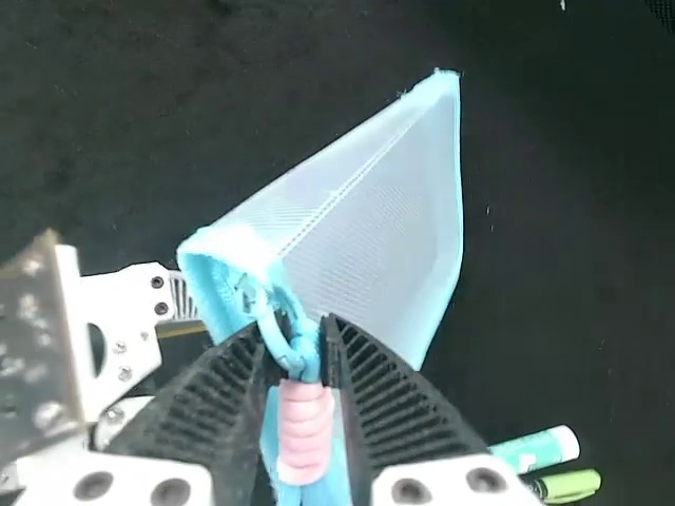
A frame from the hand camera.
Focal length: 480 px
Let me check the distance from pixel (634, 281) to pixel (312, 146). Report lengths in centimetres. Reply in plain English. The vector from pixel (634, 281) to pixel (312, 146) has a length of 23.8cm.
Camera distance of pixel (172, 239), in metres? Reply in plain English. From the viewpoint of this photo, pixel (172, 239) is 0.307m away.
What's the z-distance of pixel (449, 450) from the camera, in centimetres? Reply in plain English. Seen from the camera, pixel (449, 450) lies at a depth of 8.3cm.
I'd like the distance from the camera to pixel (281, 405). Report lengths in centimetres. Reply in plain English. Along the camera's viewing axis, pixel (281, 405) is 13.1cm out.
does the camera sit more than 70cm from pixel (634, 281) No.
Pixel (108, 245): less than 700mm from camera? Yes.
